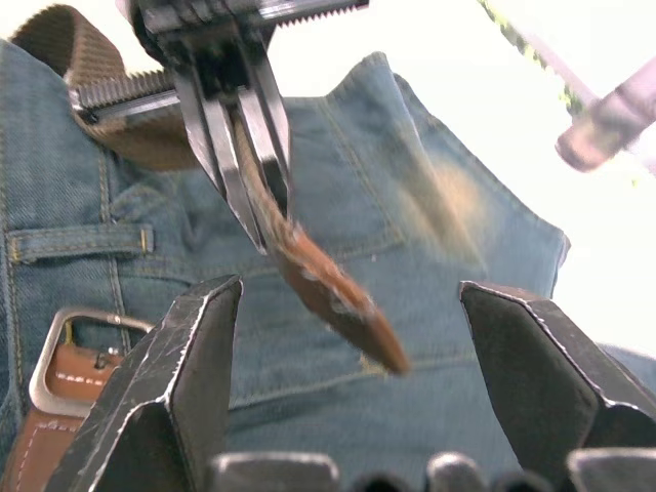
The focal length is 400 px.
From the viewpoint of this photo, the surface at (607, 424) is 60 mm away.
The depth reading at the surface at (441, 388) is 225 mm.
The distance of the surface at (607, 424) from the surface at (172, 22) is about 154 mm.
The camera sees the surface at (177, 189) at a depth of 221 mm.
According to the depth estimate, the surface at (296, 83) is 346 mm from the camera.
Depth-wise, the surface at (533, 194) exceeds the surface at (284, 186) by 279 mm.
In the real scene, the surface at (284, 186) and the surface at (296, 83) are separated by 242 mm, point to point.
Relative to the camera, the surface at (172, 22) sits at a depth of 130 mm.
